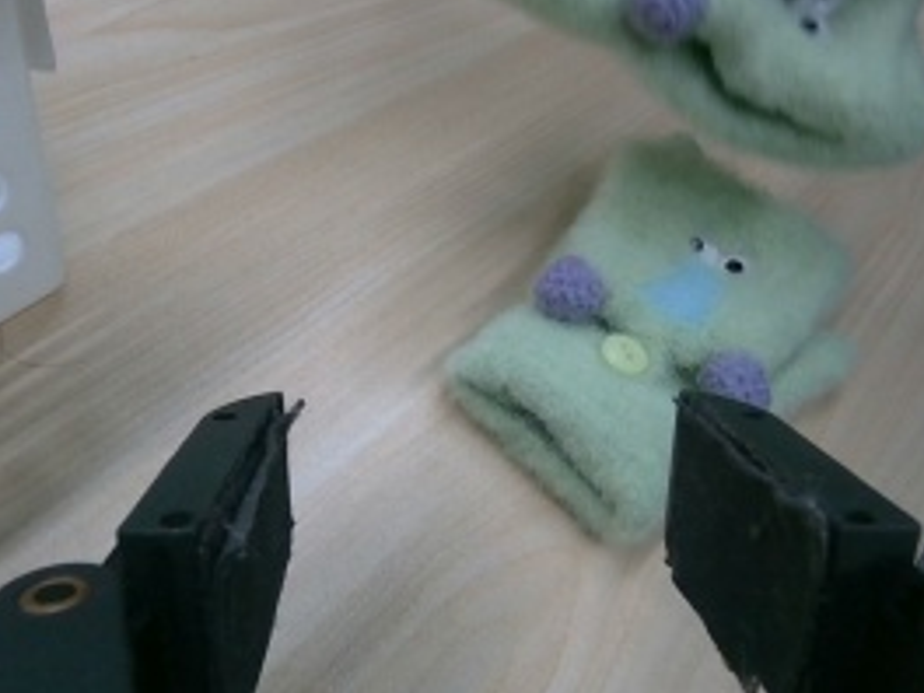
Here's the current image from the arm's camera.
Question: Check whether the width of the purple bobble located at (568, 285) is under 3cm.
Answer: yep

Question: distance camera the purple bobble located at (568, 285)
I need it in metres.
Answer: The depth is 0.172m.

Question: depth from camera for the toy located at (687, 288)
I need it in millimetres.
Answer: Close to 182mm.

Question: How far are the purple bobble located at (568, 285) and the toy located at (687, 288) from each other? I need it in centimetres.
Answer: Roughly 3.2cm in a straight line.

